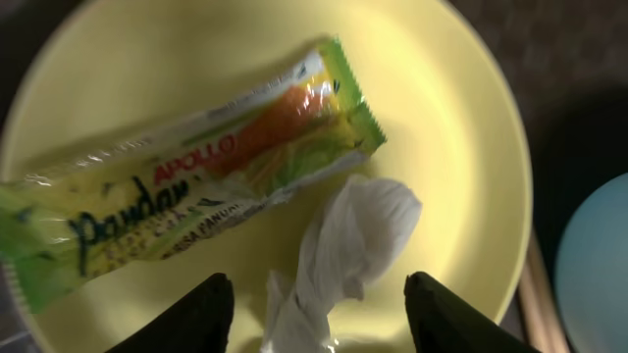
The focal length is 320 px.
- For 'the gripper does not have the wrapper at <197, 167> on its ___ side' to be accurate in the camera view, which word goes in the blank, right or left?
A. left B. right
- B. right
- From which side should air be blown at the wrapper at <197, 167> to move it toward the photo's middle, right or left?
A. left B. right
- A. left
